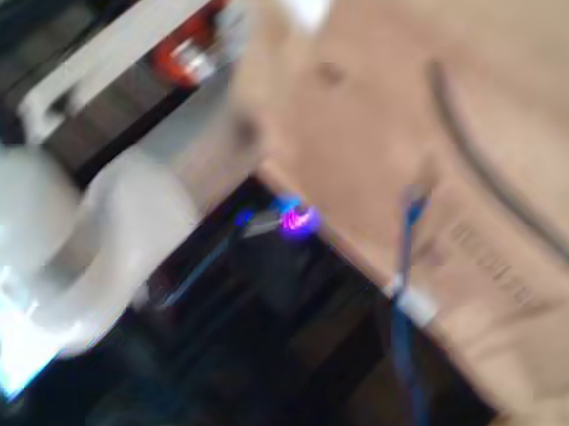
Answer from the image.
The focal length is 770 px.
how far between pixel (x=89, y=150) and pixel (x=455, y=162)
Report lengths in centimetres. It comes to 237.5 centimetres.
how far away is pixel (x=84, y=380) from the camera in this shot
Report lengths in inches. It's 98.3 inches away.
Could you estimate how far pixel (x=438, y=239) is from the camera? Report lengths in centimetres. Roughly 60.3 centimetres.
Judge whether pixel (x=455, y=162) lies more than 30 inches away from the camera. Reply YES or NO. NO
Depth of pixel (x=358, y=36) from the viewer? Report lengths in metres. About 0.489 metres from the camera.
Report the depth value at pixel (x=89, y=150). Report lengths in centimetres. 274.4 centimetres from the camera.
